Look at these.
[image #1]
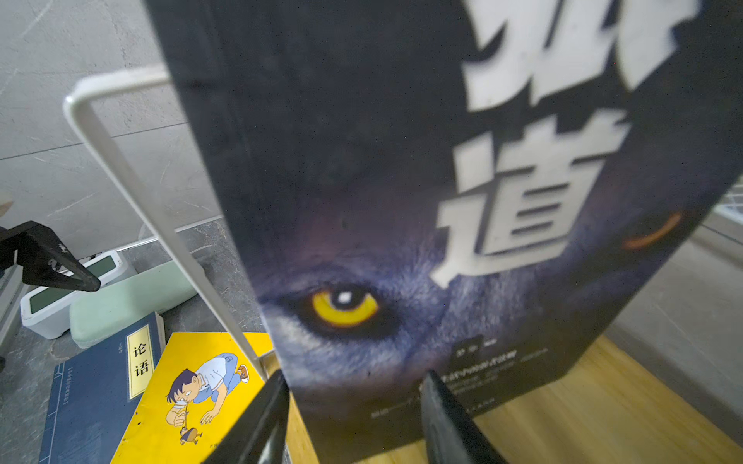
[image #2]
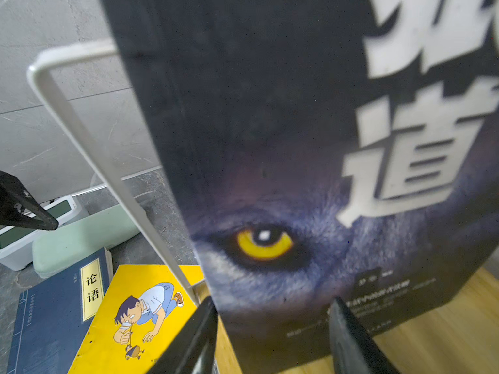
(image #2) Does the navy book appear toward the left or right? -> left
